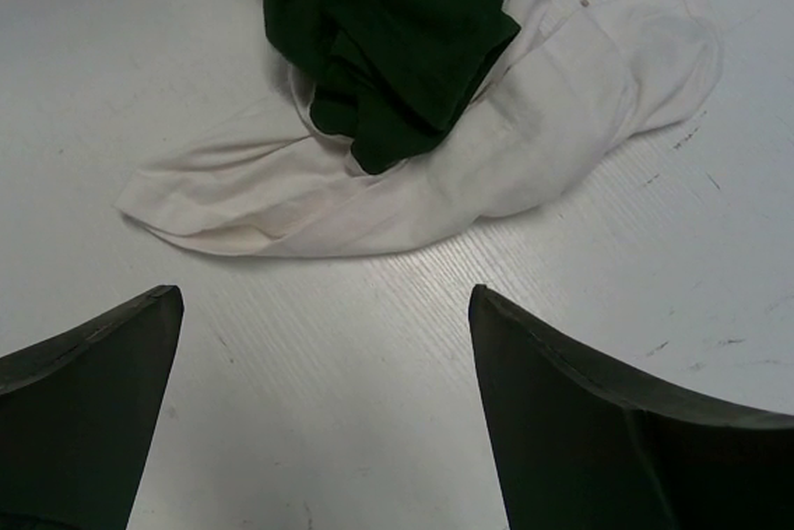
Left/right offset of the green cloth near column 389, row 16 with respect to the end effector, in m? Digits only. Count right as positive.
0.027
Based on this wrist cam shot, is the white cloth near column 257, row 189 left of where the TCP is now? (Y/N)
Y
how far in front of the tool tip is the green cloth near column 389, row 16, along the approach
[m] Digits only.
0.190
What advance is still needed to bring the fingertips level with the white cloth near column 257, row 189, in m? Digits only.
0.163
